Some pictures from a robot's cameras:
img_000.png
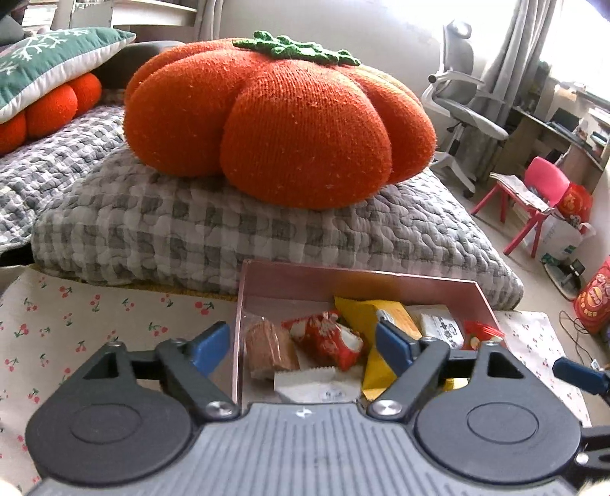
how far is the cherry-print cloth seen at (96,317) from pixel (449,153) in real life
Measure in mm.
Around 1914 mm, point to point.
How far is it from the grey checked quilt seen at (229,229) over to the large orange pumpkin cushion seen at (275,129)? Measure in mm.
It comes to 97 mm.
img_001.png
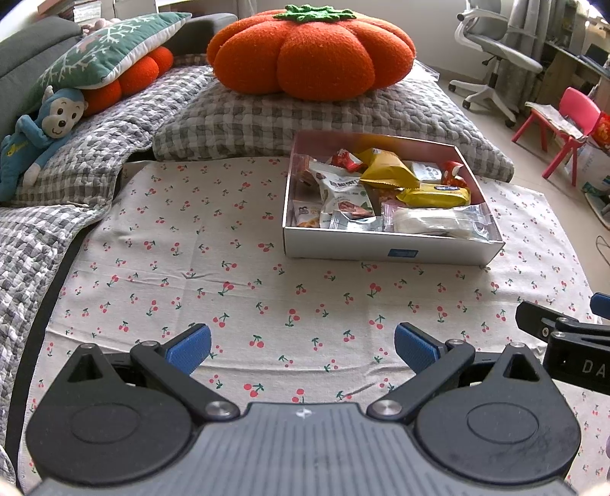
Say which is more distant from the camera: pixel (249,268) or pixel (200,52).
That's pixel (200,52).
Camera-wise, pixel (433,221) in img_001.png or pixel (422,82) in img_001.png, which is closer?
Pixel (433,221) in img_001.png is closer.
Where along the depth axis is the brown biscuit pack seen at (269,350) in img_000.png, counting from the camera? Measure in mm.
Somewhere near 182 mm.
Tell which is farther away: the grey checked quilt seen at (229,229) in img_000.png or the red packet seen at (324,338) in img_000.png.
The grey checked quilt is more distant.
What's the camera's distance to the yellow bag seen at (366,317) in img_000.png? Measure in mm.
Somewhere near 217 mm.
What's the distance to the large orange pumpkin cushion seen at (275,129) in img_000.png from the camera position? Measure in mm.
Looks like 180 mm.
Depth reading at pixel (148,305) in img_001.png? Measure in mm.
It's about 272 mm away.
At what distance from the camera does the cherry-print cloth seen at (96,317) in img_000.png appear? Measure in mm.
Looks like 200 mm.
